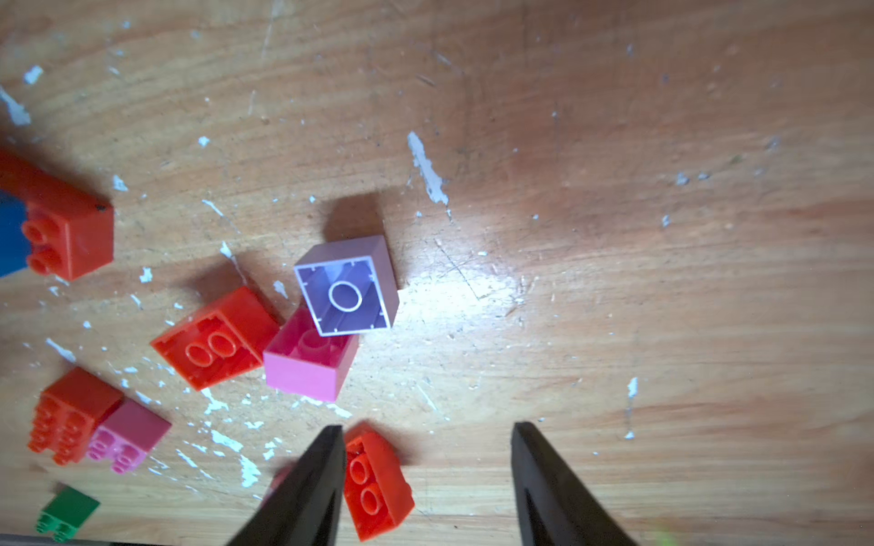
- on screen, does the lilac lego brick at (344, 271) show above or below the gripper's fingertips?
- Above.
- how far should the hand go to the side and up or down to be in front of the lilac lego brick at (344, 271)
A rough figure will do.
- 3 centimeters left and 3 centimeters up.
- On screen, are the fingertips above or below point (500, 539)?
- Above.
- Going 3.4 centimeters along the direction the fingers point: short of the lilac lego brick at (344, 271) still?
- Yes.
